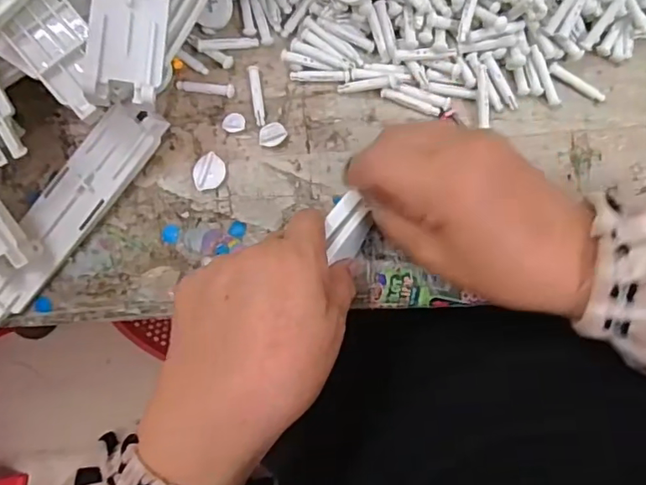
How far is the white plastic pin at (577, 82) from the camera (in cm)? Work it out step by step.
Endpoints: (548, 65), (605, 101)
Physical size ≈ 4.2 cm
Apparent size = √((605 − 548)² + (101 − 65)²) = 67 px
Focal length ≈ 530 px
Distance from the camera = focal length × physical size / apparent size = 530 × 4.2 / 67 = 33.2 cm
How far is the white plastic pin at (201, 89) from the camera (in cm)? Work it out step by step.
Endpoints: (175, 86), (235, 92)
Physical size ≈ 3.9 cm
Apparent size = √((235 − 175)² + (92 − 86)²) = 60 px
Distance from the camera = focal length × physical size / apparent size = 530 × 3.9 / 60 = 34.5 cm
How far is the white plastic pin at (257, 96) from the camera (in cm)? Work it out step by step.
Endpoints: (252, 65), (261, 127)
Physical size ≈ 4.1 cm
Apparent size = √((261 − 252)² + (127 − 65)²) = 63 px
Distance from the camera = focal length × physical size / apparent size = 530 × 4.1 / 63 = 34.5 cm
